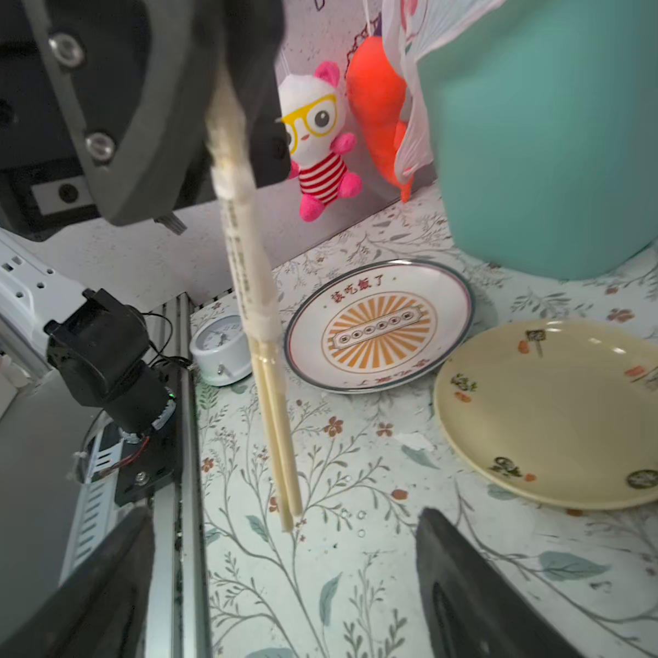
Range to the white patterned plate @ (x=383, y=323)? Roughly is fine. about 16 inches
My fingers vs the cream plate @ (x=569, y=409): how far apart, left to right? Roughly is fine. right: 8 inches
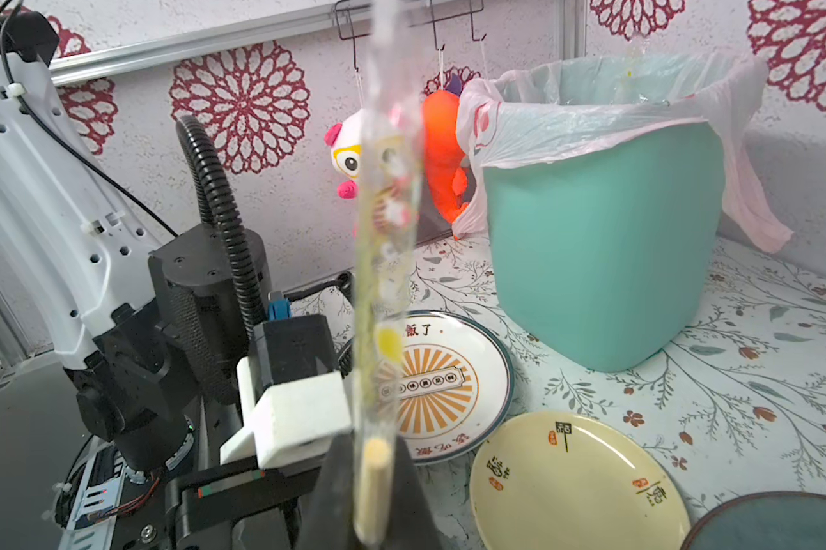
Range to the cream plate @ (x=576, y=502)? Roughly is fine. about 13 inches
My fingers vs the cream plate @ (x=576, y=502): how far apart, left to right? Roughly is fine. right: 6 inches
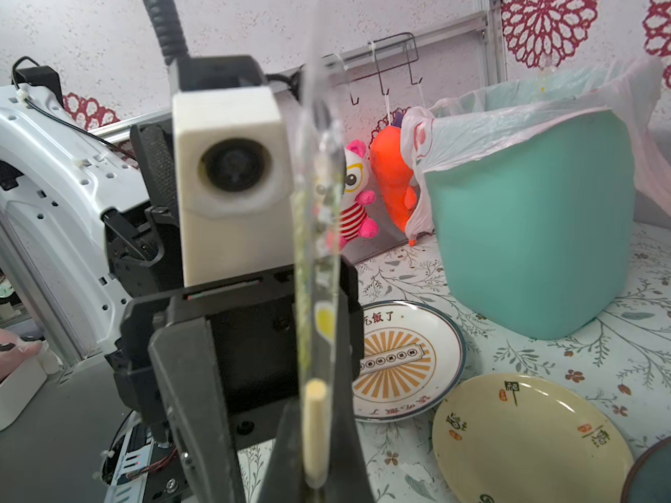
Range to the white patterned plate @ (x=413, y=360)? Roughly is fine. about 17 inches
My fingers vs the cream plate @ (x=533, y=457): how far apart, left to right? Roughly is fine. right: 8 inches
